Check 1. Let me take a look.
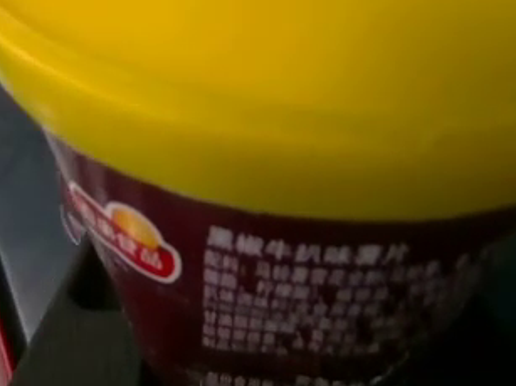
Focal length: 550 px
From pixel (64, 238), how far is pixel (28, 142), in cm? My estimate is 7.6 centimeters.
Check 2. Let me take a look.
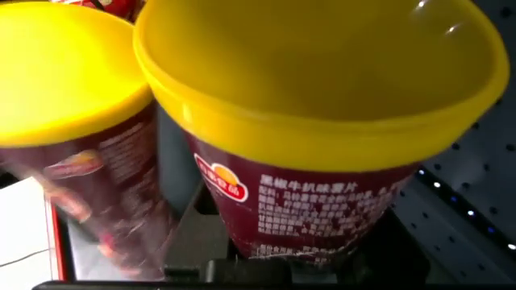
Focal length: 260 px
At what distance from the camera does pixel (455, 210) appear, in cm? Estimated at 22.3 centimeters.
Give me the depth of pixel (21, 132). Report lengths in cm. That's 7.3 centimeters.
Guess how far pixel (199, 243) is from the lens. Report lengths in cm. Its depth is about 7.7 centimeters.
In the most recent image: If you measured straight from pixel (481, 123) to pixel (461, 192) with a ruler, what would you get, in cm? roughly 6.0 centimeters
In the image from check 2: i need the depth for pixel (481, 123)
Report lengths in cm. Roughly 20.1 centimeters.
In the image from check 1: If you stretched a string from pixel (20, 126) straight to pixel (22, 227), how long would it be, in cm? Straight line: 7.4 centimeters.
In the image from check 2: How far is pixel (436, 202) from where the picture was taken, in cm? 22.9 centimeters or so.
